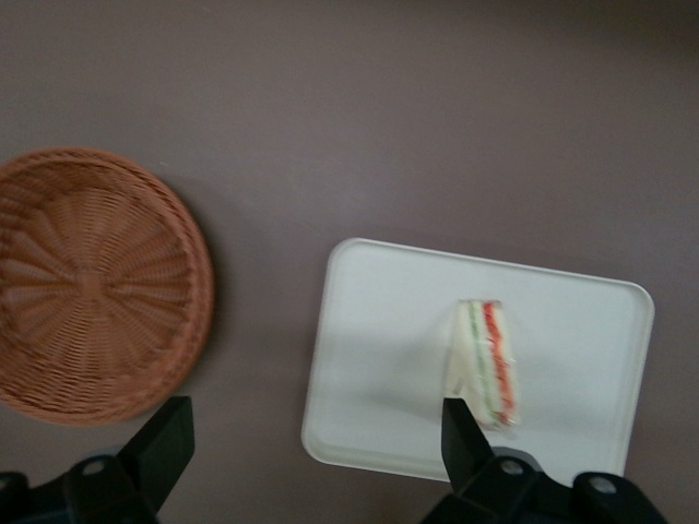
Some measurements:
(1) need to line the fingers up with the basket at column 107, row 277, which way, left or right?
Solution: left
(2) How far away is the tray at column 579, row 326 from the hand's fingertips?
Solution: 43.1 centimeters
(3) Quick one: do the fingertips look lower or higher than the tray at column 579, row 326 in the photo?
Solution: lower
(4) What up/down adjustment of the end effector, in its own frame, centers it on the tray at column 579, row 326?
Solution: 7.1 centimeters down
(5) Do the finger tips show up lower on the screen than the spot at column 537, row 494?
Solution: nope
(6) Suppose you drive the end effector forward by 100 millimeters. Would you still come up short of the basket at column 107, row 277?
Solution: yep
